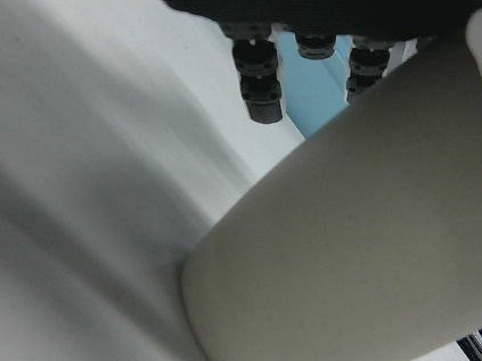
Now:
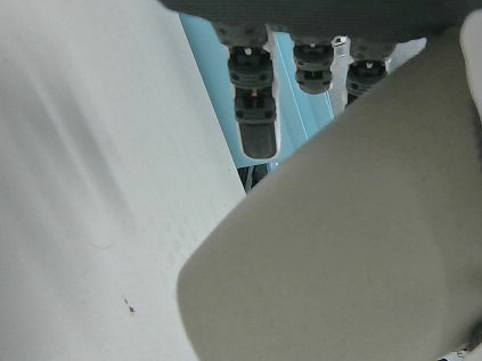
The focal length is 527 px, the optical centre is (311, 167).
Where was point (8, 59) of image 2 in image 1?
[225, 154]
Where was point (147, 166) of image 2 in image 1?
hidden
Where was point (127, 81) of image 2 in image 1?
[261, 132]
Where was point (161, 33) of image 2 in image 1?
hidden
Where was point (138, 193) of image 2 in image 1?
hidden
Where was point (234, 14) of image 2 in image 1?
on the gripper
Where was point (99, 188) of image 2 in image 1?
hidden
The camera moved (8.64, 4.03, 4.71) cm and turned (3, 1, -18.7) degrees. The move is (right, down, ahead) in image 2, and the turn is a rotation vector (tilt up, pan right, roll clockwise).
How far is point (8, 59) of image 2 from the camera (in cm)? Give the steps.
In image 1: (225, 154)
Lens distortion: small
Without the rotation = (225, 154) rotated by (-3, -1, 18.7) degrees = (220, 153)
Parallax in x = 220 - 8 = 212 px
Pixels from centre = 220 - 311 = -91 px
Depth = (focal length * move right - pixels from centre * move ahead) / parallax = (527 * 8.64 - (-91) * 4.71) / 212 = (4553.28 - (-428.61)) / 212 = 4981.89 / 212 = 23.5 cm
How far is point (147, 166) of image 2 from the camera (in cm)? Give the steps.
In image 1: hidden, so can't triangulate
Depth: about 35.0 cm
